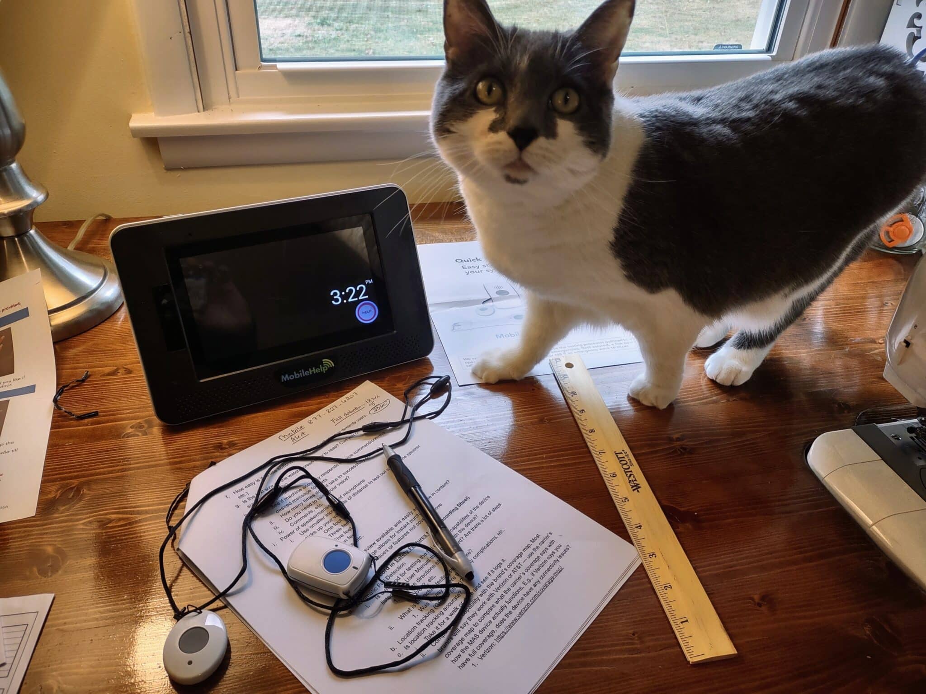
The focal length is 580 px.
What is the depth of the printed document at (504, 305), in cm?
95.8
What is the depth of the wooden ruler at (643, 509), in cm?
60.9
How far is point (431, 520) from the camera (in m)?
0.603
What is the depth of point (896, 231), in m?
1.131
